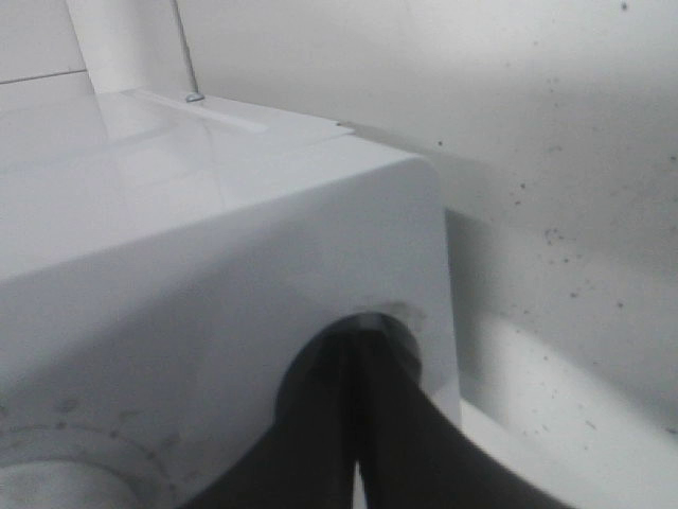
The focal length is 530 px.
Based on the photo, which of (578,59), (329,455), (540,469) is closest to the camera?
(329,455)

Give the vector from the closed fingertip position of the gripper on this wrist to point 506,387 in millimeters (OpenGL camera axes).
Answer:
(36, 1, -16)

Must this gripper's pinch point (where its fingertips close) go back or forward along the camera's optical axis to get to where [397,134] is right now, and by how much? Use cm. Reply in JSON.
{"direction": "forward", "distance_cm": 2.8}

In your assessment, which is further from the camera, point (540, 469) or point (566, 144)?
point (540, 469)

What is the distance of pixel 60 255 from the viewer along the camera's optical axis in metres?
0.080

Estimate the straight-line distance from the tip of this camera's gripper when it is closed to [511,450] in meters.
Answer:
0.048

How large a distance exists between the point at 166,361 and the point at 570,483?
0.094 m

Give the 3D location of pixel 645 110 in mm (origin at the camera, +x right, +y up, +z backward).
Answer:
(48, 20, -85)

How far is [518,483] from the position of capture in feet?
0.214

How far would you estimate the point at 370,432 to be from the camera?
0.275ft

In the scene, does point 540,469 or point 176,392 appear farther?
point 540,469

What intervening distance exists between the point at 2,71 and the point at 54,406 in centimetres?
71.8

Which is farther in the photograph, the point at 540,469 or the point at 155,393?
the point at 540,469

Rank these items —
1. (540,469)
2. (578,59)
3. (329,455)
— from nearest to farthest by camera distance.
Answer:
(329,455), (578,59), (540,469)

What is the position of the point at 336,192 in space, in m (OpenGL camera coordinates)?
(-0.001, 0.008, -0.098)

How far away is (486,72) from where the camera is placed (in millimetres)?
112

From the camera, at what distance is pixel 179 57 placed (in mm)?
310

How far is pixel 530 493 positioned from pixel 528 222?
0.062 metres

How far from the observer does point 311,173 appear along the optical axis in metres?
0.105

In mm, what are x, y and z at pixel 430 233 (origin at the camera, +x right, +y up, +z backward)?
(19, 0, -108)

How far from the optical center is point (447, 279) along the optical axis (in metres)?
0.113

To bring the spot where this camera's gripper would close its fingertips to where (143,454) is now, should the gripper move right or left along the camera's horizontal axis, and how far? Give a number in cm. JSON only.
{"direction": "left", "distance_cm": 3.7}

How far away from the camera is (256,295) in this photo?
92 mm

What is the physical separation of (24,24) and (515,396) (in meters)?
0.728

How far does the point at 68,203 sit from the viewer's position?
10.5cm

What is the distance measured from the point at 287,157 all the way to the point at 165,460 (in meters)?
0.065
